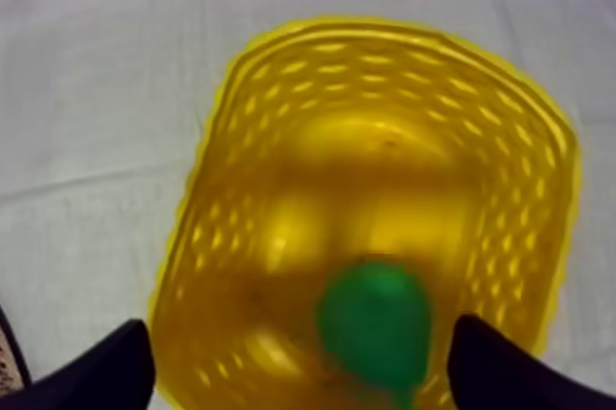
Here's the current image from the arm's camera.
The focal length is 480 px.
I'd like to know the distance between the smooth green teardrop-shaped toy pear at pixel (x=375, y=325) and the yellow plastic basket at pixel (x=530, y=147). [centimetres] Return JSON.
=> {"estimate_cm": 12.8}
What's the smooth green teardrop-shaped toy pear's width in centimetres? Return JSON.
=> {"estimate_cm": 7.2}
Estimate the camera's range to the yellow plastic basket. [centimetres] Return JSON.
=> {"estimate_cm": 23.6}
